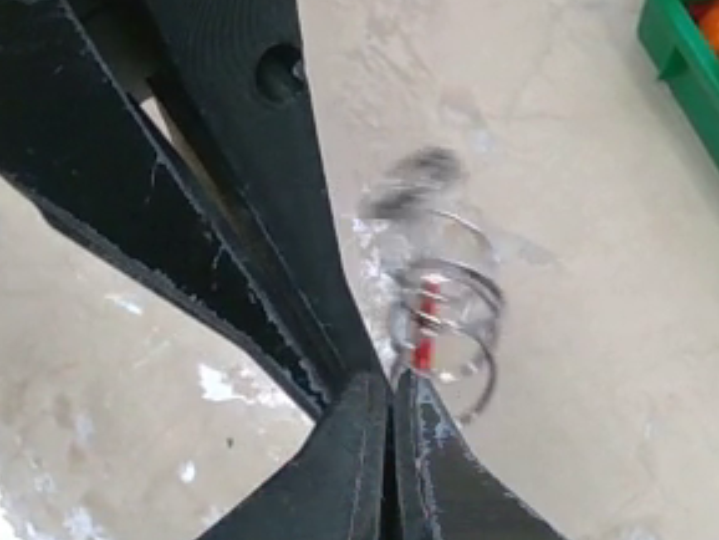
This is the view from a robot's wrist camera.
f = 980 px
Between point (374, 531) and point (513, 406), the more distant from the lens is point (513, 406).
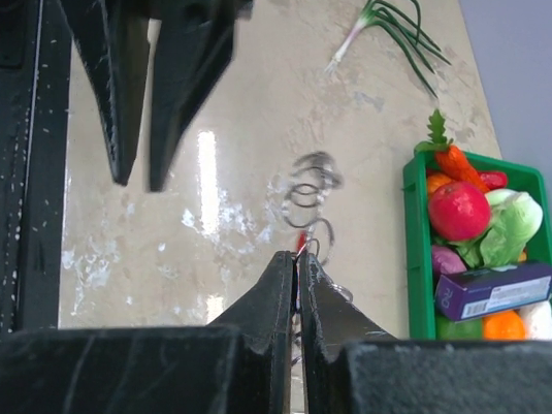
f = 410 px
Between point (510, 258) and point (105, 13), the more distant from the lens is point (510, 258).
